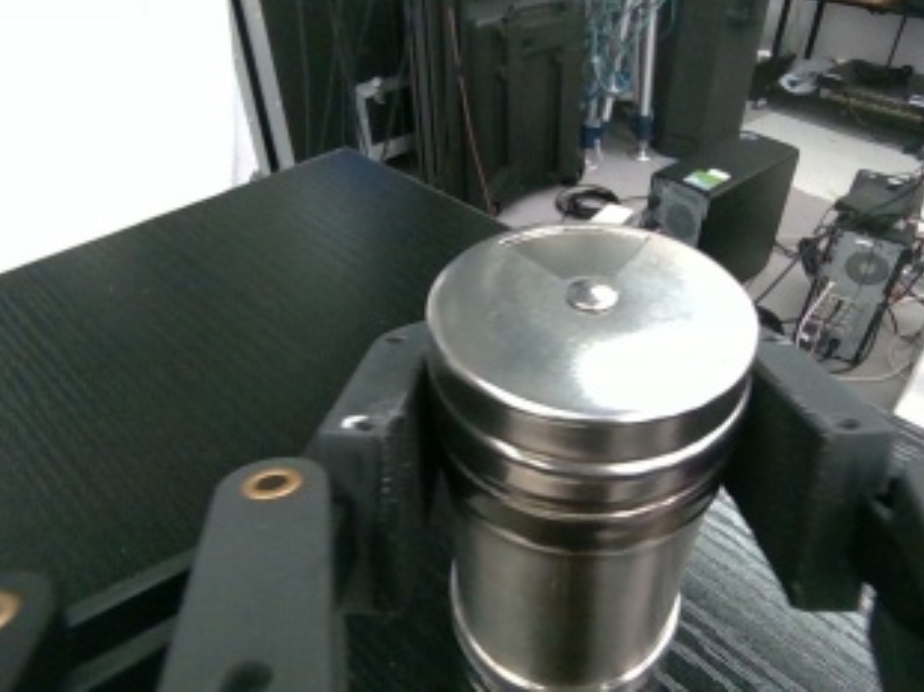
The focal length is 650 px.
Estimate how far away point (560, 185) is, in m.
2.16
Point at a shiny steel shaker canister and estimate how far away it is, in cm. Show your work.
Pixel: (592, 325)
Edge pixels: (447, 457), (723, 457)
Size in pixels = 723 - 447 = 276 px
True size ~ 3.2 cm
Distance = focal length * true size / size in pixels = 650 * 3.2 / 276 = 7.5 cm
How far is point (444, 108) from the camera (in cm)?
129.5
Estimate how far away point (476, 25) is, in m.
1.63
